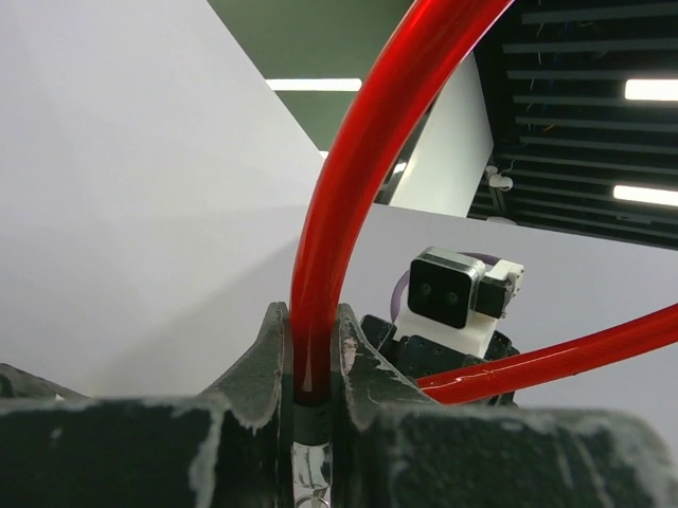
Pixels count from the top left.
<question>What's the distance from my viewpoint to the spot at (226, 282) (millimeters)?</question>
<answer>Around 971mm.</answer>
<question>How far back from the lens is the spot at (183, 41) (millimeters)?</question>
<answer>Depth: 778mm.</answer>
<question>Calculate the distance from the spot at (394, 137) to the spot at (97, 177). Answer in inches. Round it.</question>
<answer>The distance is about 29in.</answer>
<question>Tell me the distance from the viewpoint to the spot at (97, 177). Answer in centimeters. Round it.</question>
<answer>Approximately 70cm.</answer>
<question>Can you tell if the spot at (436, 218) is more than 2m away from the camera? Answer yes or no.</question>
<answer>No</answer>
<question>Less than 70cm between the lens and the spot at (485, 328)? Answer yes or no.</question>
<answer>Yes</answer>
